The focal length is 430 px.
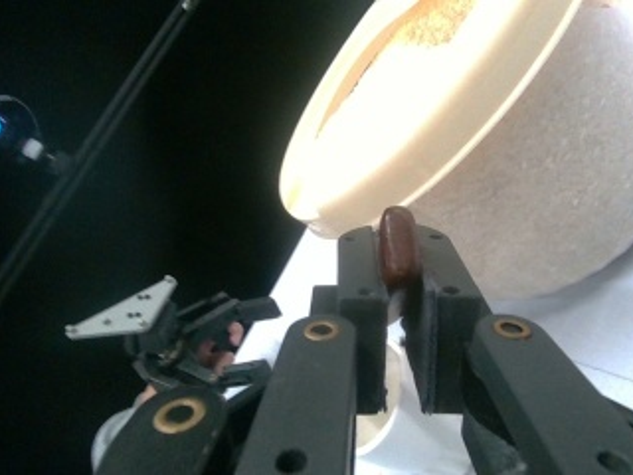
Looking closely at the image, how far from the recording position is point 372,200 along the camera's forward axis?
171 mm

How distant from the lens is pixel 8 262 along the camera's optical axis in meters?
1.078

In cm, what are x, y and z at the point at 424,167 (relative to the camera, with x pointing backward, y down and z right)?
(-15.5, -2.6, 4.0)

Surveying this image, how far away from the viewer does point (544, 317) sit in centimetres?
23.4

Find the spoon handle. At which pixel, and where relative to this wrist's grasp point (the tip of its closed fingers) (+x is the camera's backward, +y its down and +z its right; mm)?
(394,244), offset (20, -5, -1)

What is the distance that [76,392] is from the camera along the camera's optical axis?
45.18 inches

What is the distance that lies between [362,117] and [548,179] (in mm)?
120

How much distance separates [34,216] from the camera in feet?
3.589

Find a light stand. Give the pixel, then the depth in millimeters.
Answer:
(82, 169), 1125 millimeters

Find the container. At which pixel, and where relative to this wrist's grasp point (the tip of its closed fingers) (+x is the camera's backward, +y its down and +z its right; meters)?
(517, 149), offset (-0.048, -0.040, 0.059)

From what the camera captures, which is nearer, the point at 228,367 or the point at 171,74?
the point at 228,367

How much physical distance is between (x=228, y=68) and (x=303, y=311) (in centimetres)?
96.4

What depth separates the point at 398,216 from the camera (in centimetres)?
9.6

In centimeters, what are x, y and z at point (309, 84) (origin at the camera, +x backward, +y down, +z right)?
(-134.4, -47.8, -1.9)

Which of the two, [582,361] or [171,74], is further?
[171,74]

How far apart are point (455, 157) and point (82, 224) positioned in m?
1.171

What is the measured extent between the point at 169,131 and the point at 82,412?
2.522ft

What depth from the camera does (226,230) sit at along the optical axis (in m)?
1.281

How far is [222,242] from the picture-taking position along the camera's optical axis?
1278 mm

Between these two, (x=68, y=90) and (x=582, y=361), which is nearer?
(x=582, y=361)
